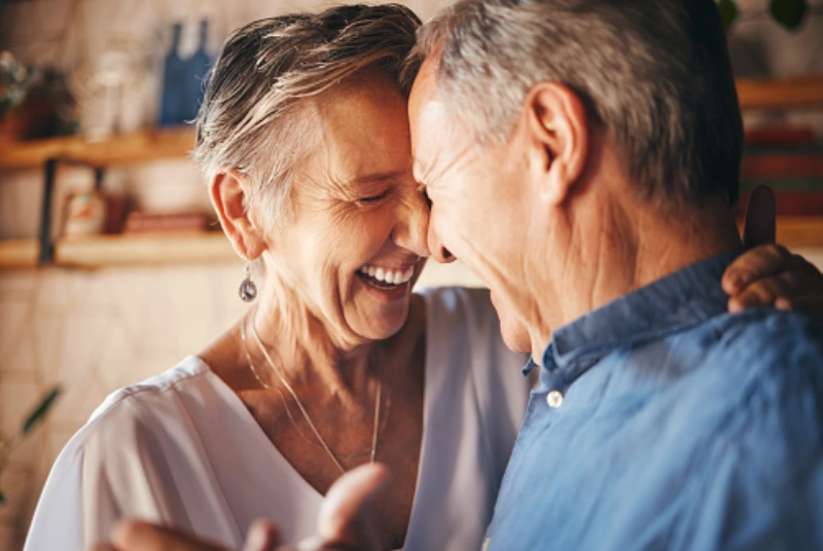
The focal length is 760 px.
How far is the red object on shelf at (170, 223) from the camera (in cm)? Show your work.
Opposite edges: (124, 223), (217, 223)
Actual size ≈ 38.4 cm
Size in pixels = 217 − 124 = 93 px
Distance = focal length × actual size ÷ size in pixels = 760 × 38.4 ÷ 93 = 313.8 cm
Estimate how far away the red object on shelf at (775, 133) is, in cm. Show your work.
Opposite edges: (744, 135), (815, 135)
Actual size ≈ 23.1 cm
Size in pixels = 815 − 744 = 71 px
Distance = focal length × actual size ÷ size in pixels = 760 × 23.1 ÷ 71 = 247.3 cm
